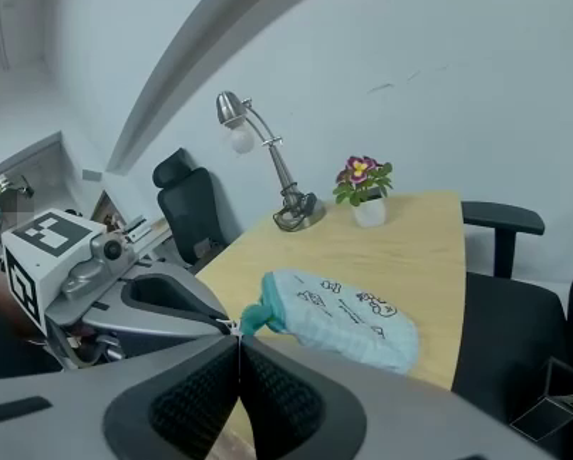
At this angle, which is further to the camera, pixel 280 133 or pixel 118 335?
pixel 280 133

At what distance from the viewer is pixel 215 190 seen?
120.8 centimetres

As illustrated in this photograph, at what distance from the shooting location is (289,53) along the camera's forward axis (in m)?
0.609

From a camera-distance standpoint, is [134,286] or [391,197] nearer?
[134,286]

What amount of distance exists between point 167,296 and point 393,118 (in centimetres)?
74.1

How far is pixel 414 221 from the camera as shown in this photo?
1.461 feet

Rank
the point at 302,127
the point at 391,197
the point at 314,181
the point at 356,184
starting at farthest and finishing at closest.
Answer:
the point at 314,181 → the point at 302,127 → the point at 391,197 → the point at 356,184

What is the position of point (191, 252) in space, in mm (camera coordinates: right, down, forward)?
(-610, 150, 1284)

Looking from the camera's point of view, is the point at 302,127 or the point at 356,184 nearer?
the point at 356,184

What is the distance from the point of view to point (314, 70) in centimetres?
61.7

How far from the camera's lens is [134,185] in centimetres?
175.2

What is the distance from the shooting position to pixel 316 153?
2.617 ft

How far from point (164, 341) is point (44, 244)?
13.1cm

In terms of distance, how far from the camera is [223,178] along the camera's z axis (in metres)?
1.115

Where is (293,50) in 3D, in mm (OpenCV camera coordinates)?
(50, -591, 599)

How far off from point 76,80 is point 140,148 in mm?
818

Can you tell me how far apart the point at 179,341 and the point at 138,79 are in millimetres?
1187

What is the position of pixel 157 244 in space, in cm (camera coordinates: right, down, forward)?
(-91.8, 10.5, 134.7)

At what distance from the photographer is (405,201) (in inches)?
20.54

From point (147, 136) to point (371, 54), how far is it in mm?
1400

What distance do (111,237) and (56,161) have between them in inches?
158.68

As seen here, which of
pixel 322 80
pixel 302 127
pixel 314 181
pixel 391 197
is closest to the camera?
pixel 391 197

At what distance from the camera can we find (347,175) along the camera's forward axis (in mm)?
451
